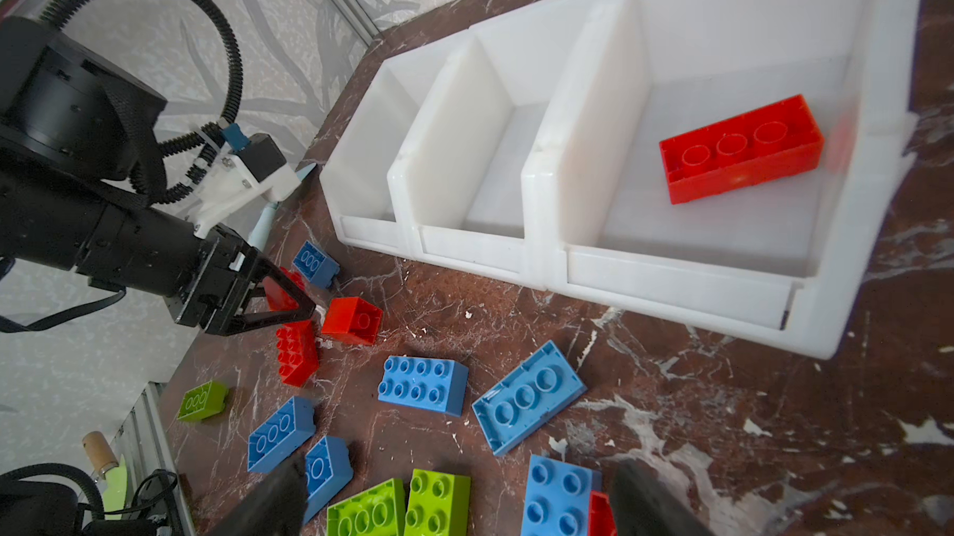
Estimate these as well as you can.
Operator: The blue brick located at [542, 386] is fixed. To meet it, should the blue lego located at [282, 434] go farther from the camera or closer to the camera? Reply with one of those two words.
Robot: Closer
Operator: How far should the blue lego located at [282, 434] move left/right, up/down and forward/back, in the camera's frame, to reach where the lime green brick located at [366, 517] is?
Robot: Right 9.2 cm, down 2.2 cm and back 7.3 cm
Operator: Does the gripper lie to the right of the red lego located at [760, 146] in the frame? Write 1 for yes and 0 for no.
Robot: 0
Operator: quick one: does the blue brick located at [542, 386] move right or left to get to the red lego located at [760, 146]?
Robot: Right
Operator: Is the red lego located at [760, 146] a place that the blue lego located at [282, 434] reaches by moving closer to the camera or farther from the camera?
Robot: Closer
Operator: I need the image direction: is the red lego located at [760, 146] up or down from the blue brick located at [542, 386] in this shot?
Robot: Up
